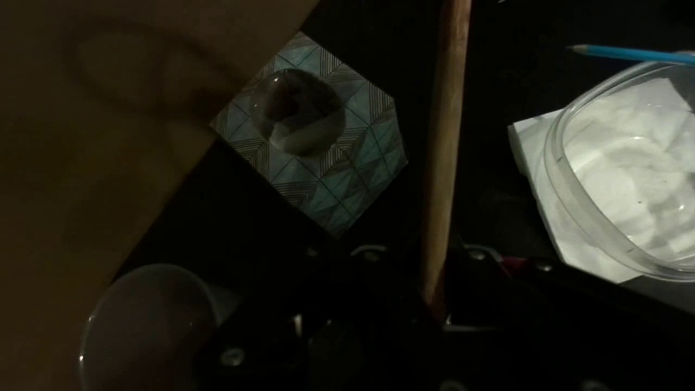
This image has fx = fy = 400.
Depth estimate for point x=662, y=288, please. Give it in millimetres. Digits only.

336

How far is point x=325, y=211 located from point x=92, y=245 (millimetres)? Digits only.

259

point x=92, y=245 vs point x=338, y=147, which is further away

point x=92, y=245

Distance of point x=35, y=68 from the lens (millimetres)? Digits only.

302

